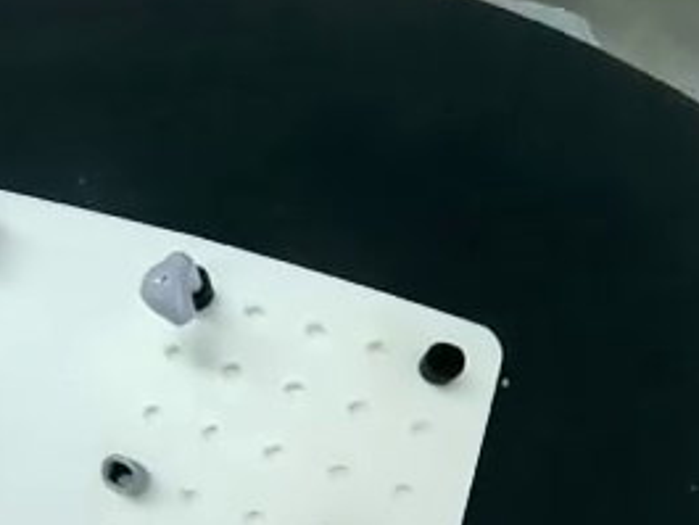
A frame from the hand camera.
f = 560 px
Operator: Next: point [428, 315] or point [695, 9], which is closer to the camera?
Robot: point [428, 315]
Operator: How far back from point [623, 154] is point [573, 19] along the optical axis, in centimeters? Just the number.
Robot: 122.4
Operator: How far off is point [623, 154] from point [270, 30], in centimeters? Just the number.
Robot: 17.0
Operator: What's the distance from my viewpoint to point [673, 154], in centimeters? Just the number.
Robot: 24.2
